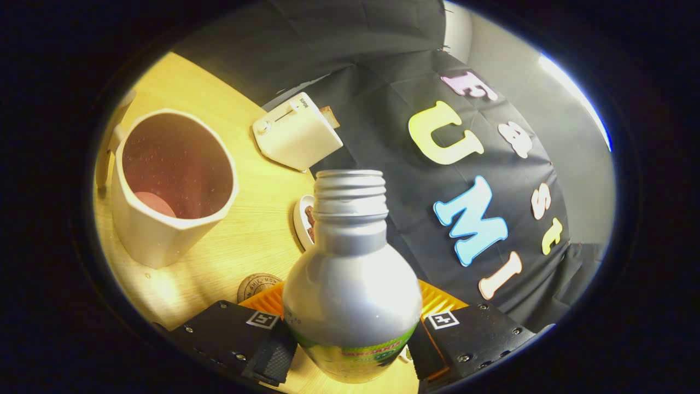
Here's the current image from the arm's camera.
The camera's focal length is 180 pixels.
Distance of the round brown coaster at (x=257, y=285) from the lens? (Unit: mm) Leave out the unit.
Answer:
145
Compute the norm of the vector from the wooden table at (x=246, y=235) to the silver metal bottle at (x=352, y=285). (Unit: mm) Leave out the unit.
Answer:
183
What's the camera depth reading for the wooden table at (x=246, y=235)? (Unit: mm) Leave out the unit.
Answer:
190
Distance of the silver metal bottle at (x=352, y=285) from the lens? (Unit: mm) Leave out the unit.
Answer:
64
